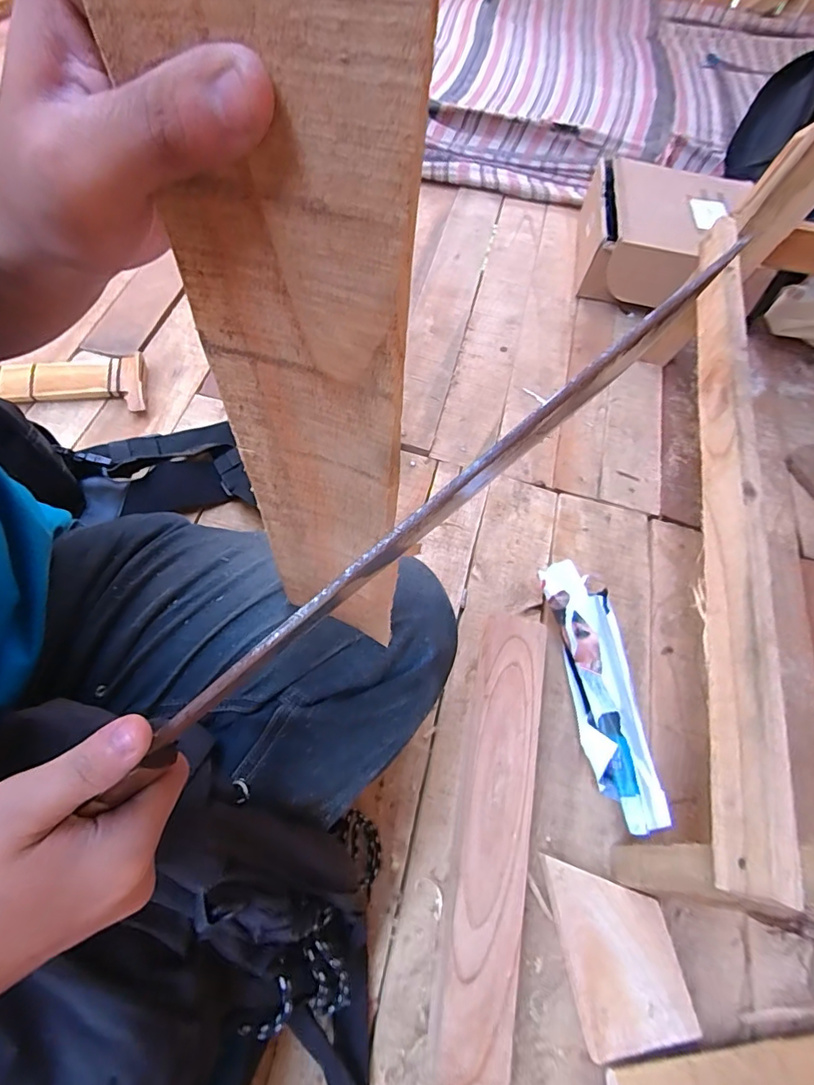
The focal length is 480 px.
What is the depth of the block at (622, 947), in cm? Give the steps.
Edges: (546, 855), (603, 1066)
Real size ≈ 18.9 cm
Size in pixels = sqrt((603 - 546)^2 + (1066 - 855)^2) = 219 px
Depth = focal length * real size / size in pixels = 480 * 18.9 / 219 = 41.4 cm
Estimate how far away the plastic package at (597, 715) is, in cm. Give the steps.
Edges: (565, 559), (642, 838)
Real size ≈ 30.4 cm
Size in pixels = sqrt((642 - 565)^2 + (838 - 559)^2) = 289 px
Depth = focal length * real size / size in pixels = 480 * 30.4 / 289 = 50.5 cm
